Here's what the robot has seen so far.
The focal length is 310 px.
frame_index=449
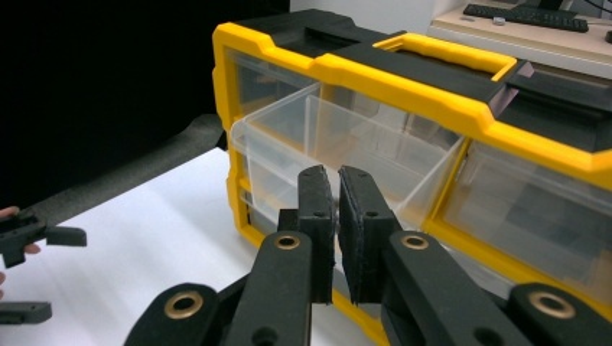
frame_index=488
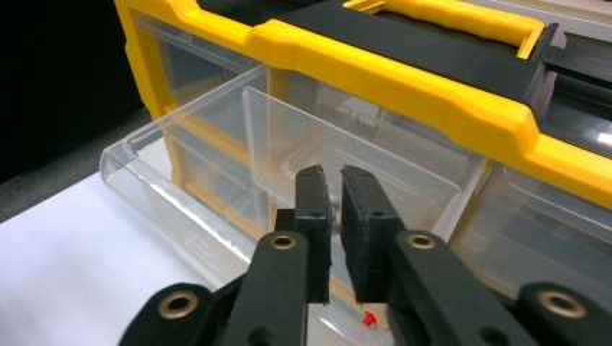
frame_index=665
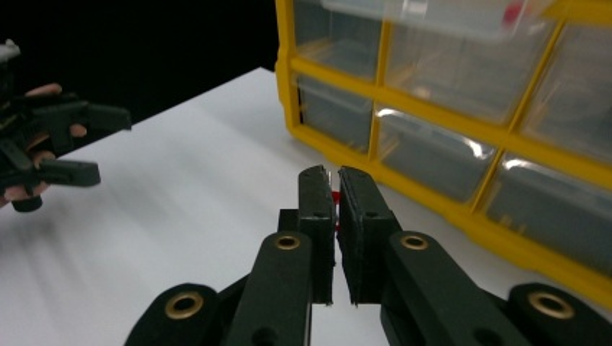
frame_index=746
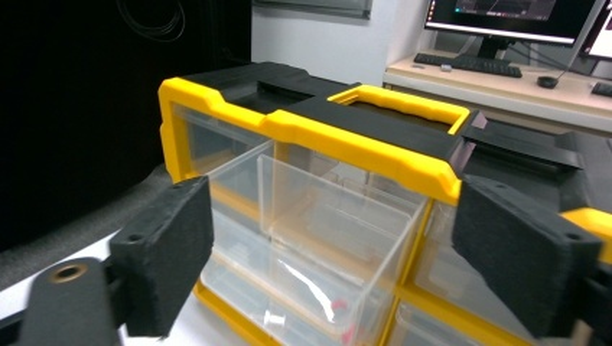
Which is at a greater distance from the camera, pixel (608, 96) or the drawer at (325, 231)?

Pixel (608, 96)

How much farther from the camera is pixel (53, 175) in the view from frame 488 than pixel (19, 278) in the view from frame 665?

94.0 centimetres

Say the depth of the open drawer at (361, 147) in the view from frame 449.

24.2 centimetres

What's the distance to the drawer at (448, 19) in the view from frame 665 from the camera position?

15.2 centimetres

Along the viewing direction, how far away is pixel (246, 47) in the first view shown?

29.4 centimetres

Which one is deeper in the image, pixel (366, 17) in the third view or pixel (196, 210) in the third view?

Pixel (196, 210) in the third view

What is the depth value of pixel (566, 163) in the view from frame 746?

19.6 centimetres

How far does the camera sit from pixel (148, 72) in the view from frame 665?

126.1 centimetres

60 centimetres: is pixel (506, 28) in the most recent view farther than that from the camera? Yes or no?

Yes

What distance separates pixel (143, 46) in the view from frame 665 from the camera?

120.6 centimetres

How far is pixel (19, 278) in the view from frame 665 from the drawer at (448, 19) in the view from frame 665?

42.9 centimetres

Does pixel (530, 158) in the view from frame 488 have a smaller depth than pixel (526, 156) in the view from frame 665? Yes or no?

Yes

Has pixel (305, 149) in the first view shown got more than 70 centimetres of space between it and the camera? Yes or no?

No

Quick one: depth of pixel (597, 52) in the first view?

101.7 centimetres

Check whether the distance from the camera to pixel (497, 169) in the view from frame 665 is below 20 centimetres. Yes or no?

No

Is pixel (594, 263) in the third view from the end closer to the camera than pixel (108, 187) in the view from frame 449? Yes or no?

Yes

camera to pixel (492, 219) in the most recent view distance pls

8.4 centimetres

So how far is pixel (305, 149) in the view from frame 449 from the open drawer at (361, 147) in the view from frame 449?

5.9 centimetres

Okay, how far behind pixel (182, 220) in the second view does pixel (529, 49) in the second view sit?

7.4 centimetres

